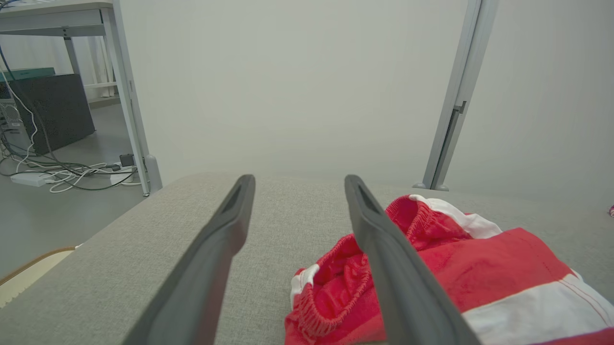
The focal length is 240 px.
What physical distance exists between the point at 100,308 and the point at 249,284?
144mm

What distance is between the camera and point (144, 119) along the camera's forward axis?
2.834 ft

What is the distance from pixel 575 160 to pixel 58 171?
2.329 metres

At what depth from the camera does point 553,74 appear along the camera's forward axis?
0.590 m

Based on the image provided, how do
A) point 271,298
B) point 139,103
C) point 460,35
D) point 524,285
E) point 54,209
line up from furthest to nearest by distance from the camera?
point 54,209, point 139,103, point 460,35, point 271,298, point 524,285

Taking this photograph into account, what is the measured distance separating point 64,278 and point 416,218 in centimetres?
39.3

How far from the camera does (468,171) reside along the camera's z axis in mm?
730

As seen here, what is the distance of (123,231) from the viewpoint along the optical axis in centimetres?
33.2

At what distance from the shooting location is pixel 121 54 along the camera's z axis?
0.792m

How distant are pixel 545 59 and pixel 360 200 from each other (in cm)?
81.5

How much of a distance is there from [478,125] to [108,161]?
1.910 metres

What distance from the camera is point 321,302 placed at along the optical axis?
0.627ft

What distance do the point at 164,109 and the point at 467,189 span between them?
1.062 m

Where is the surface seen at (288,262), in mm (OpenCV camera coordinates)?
(-23, 117, 274)

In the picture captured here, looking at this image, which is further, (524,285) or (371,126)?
(371,126)

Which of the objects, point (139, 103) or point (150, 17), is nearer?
point (150, 17)

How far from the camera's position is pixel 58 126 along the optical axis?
55.75 inches

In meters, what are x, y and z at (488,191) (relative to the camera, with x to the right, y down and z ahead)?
(0.573, 0.094, 0.739)

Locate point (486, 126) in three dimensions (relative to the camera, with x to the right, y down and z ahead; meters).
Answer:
(0.511, -0.103, 0.669)

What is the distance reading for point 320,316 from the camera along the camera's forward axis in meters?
0.168

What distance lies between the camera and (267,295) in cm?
23.6

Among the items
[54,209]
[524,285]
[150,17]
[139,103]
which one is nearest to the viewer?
[524,285]

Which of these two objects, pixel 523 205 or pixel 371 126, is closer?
pixel 523 205
